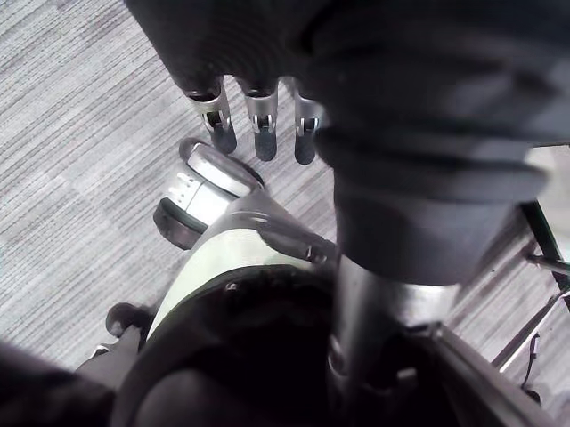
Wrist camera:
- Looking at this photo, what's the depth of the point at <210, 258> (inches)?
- 7.3 inches.
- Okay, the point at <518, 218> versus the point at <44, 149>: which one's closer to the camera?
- The point at <44, 149>.
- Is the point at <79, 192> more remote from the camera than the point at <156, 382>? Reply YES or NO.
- YES.
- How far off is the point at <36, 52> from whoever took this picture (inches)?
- 19.2 inches.
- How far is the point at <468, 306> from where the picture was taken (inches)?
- 34.6 inches.
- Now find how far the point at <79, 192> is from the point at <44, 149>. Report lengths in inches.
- 3.9 inches.
